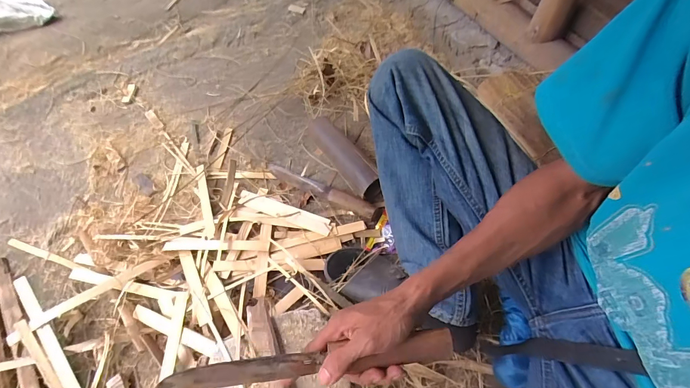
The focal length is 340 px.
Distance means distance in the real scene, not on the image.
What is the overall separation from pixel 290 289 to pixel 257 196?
0.787 feet

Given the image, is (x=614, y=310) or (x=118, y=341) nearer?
(x=614, y=310)

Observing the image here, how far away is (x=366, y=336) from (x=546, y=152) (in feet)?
1.957

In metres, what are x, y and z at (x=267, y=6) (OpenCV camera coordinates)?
(-0.286, -0.694, 1.240)

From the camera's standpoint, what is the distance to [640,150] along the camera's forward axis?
0.278m

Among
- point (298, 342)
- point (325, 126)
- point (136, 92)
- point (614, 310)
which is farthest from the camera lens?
point (136, 92)

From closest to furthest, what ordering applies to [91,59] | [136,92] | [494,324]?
[494,324], [136,92], [91,59]

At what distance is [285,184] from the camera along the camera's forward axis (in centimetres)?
80.8

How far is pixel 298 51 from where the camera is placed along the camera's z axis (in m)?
1.053

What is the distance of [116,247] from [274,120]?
0.481 meters

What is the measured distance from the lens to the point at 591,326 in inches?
14.64

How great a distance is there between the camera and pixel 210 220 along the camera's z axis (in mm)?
726

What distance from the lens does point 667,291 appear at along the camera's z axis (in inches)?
9.90

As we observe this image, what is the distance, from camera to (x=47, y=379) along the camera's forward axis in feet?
1.920

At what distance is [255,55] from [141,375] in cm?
91.4

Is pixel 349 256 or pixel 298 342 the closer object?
pixel 298 342

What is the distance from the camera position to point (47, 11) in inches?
49.81

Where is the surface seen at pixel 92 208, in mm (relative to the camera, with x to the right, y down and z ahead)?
(-596, 33, 790)

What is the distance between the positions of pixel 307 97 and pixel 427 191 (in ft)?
1.814

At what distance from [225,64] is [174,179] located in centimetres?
44.0

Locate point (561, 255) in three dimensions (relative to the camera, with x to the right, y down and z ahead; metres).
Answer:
(0.272, 0.078, 0.421)

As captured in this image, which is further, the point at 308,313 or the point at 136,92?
the point at 136,92

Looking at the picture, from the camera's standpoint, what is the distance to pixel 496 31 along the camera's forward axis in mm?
833
